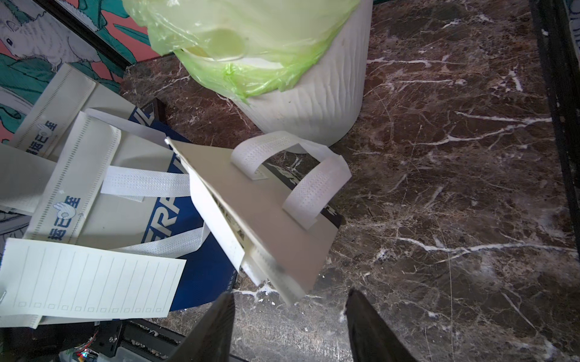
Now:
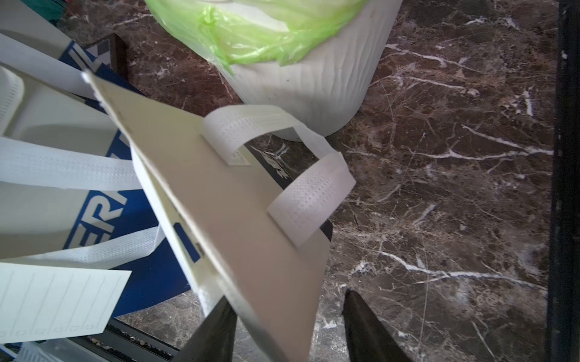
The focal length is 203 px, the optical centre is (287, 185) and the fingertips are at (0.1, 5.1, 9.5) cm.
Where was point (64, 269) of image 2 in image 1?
[143, 257]
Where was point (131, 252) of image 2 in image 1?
[185, 247]
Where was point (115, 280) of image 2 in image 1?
[175, 267]
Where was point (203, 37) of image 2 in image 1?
[226, 83]
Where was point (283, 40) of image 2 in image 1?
[280, 74]
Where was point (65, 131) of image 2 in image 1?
[142, 161]
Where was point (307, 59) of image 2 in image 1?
[300, 83]
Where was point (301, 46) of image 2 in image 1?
[293, 75]
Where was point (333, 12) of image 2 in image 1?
[310, 49]
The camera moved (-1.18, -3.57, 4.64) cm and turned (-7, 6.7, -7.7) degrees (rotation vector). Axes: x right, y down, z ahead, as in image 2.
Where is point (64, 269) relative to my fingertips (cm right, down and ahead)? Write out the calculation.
In image 1: (143, 257)
Lens distortion: small
Without the rotation = (143, 257) rotated by (7, -6.7, 7.7) degrees = (102, 213)
Disparity in y = 213 − 269 = -56 px
Pixels from centre = 213 − 185 = 28 px
Depth = (focal length × move down − pixels from centre × move ahead) ÷ disparity = (203 × (-3.57) − 28 × 4.64) ÷ (-56) = (-724.71 − 129.92) ÷ (-56) = -854.63 ÷ (-56) = 15.3 cm
Right of the camera ≈ -16.8 cm
Down from the camera ≈ 5.9 cm
From the fingertips = (right, down, depth) − fingertips = (-16.8, 5.9, 15.3) − (0.1, 5.1, 9.5) = (-16.9, 0.8, 5.8) cm
Is that point where the fingertips would close? no
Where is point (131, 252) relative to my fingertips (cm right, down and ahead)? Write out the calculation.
In image 1: (185, 247)
Lens distortion: small
Without the rotation = (185, 247) rotated by (7, -6.7, 7.7) degrees = (150, 208)
Disparity in y = 208 − 252 = -44 px
Pixels from centre = 208 − 185 = 23 px
Depth = (focal length × move down − pixels from centre × move ahead) ÷ disparity = (203 × (-3.57) − 23 × 4.64) ÷ (-44) = (-724.71 − 106.72) ÷ (-44) = -831.43 ÷ (-44) = 18.9 cm
Right of the camera ≈ -14.5 cm
Down from the camera ≈ 5.8 cm
From the fingertips = (right, down, depth) − fingertips = (-14.5, 5.8, 18.9) − (0.1, 5.1, 9.5) = (-14.6, 0.7, 9.4) cm
Is that point where the fingertips would close? no
